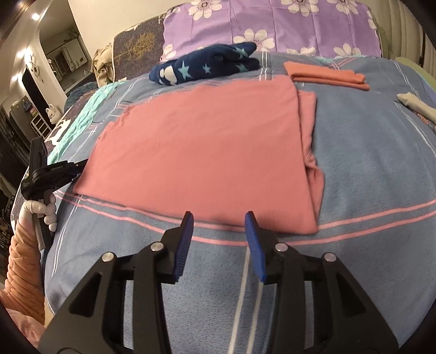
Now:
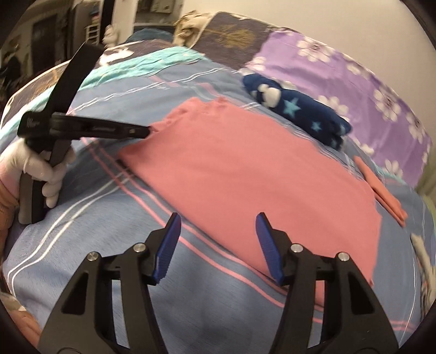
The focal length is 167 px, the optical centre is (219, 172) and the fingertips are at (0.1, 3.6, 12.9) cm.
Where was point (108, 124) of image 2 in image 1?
[61, 172]
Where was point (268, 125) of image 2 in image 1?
[163, 100]
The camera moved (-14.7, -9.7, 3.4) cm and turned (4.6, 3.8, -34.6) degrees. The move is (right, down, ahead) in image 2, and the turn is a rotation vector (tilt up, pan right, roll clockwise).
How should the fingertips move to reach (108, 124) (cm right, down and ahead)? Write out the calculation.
Match in image 1: (61, 172)
Lens distortion: too large to triangulate
Depth ≈ 12.8 cm
Right of the camera ≈ -10.5 cm
Down from the camera ≈ -4.5 cm
Offset = (right, down, depth) - fingertips = (-10.5, -4.5, 12.8) - (0.1, 3.6, 12.9) = (-10.6, -8.1, -0.1) cm
Is that point where the fingertips would close? no
